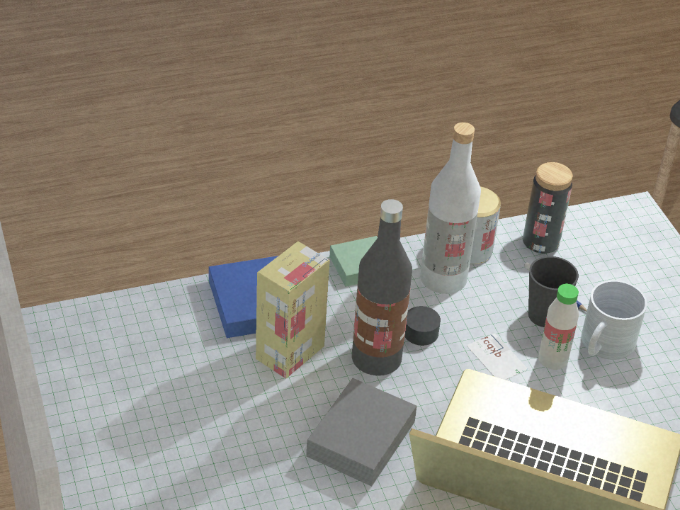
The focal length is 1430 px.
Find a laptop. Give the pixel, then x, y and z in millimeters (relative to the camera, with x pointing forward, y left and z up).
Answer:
(545,446), at (2023, -291, -272)

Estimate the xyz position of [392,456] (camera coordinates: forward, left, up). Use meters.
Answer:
(2.013, -0.075, -0.285)

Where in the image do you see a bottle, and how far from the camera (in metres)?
(382,297), 2.014 metres

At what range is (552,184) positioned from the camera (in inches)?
88.10

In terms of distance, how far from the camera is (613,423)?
2063 millimetres

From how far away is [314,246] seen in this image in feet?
11.712

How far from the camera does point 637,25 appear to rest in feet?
14.383

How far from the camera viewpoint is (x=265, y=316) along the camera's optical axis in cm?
205.7

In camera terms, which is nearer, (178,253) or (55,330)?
(55,330)

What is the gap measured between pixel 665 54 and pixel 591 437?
8.103ft

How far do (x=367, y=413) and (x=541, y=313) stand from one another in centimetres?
34.9

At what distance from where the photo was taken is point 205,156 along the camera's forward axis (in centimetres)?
380.8

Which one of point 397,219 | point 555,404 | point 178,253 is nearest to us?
point 397,219

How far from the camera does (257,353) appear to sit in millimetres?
2124

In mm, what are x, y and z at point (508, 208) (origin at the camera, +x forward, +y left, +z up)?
(3716, -440, 121)

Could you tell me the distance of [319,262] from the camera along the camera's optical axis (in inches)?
80.07

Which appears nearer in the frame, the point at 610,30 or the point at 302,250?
the point at 302,250

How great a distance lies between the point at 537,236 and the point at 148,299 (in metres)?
0.633

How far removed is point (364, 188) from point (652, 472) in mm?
1850
